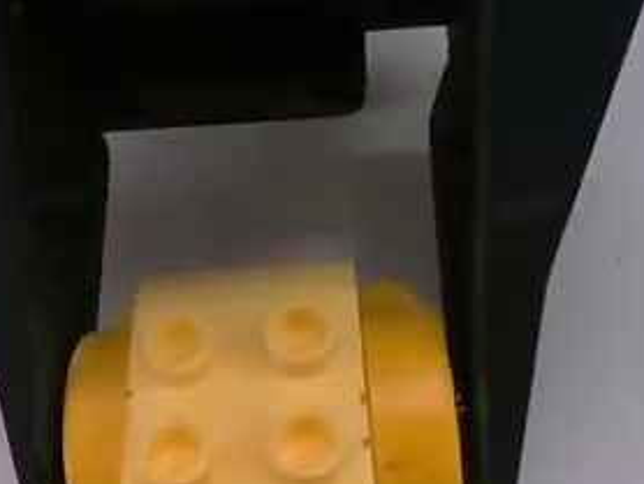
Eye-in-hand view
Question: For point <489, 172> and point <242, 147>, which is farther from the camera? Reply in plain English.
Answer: Point <242, 147> is deeper.

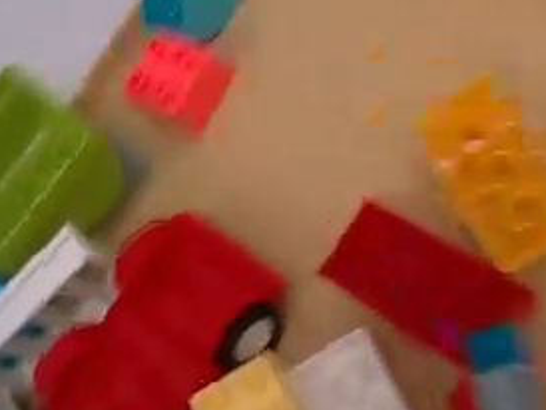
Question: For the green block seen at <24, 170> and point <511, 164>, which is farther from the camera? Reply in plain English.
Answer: The green block seen at <24, 170> is deeper.

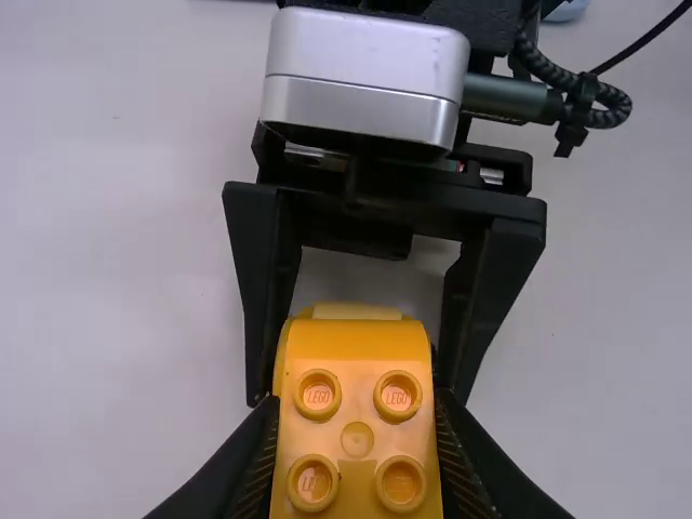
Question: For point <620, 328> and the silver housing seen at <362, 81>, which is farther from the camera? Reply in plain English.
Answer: Point <620, 328> is deeper.

